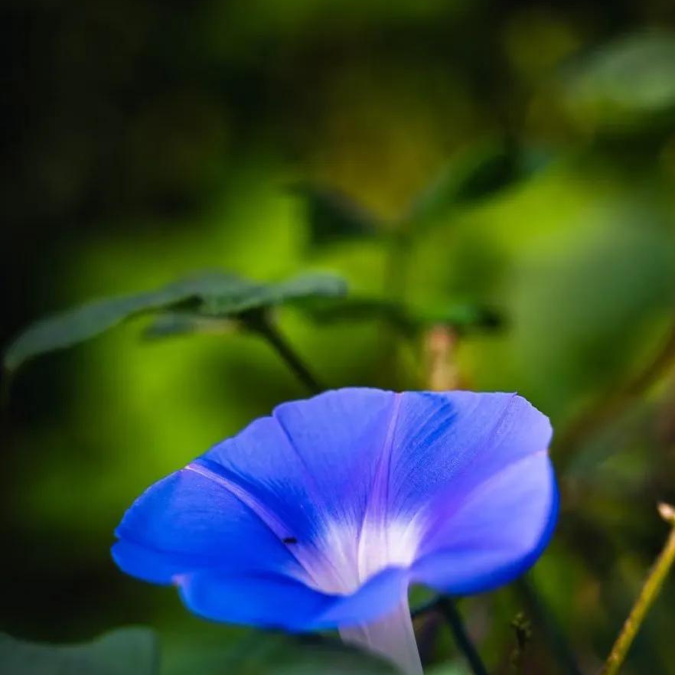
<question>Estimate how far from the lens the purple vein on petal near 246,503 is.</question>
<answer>9 inches</answer>
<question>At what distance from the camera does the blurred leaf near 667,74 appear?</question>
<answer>15 inches</answer>
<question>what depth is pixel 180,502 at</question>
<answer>9 inches</answer>
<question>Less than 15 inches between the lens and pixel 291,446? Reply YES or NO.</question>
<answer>YES</answer>
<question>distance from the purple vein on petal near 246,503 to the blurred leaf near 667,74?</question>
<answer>7 inches</answer>
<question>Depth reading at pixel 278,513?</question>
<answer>9 inches</answer>
